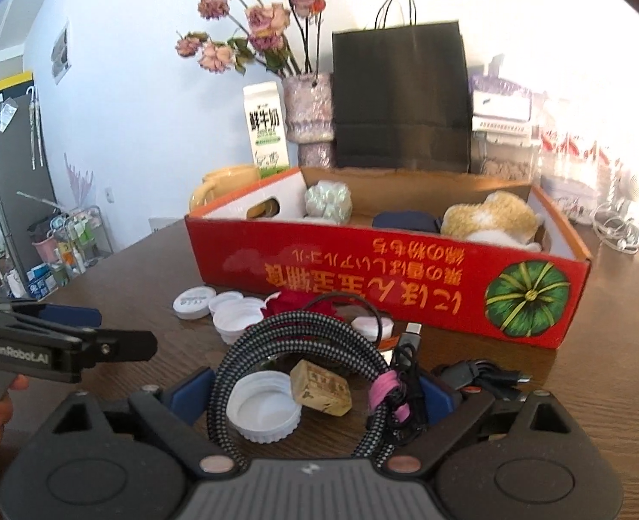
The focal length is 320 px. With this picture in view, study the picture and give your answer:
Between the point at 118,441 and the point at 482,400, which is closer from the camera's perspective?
the point at 118,441

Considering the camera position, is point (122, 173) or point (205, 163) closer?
point (205, 163)

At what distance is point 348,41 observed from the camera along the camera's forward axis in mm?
509

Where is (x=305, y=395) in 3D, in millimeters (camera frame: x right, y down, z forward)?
(-6, 64, 142)

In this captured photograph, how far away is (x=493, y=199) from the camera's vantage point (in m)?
0.271

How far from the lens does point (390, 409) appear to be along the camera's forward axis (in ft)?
0.379

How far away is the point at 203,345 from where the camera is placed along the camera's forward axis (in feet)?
0.724

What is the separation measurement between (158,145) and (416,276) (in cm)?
115.7

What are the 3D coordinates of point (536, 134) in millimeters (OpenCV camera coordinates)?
(396, -243, 455)

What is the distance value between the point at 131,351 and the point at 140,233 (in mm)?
1424

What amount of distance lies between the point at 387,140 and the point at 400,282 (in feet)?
1.401

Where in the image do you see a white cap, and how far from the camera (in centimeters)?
[264, 406], 15.6 centimeters

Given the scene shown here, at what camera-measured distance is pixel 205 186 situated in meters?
0.445

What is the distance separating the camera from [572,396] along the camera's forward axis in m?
0.139

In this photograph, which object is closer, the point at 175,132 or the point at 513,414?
the point at 513,414

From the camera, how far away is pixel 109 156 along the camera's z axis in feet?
4.075

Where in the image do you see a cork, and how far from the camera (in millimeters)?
(322,387), 145 millimeters

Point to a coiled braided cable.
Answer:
(311,329)

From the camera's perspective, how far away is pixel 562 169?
45.3 centimetres

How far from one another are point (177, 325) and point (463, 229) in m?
0.256

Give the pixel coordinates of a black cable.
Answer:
(483, 374)
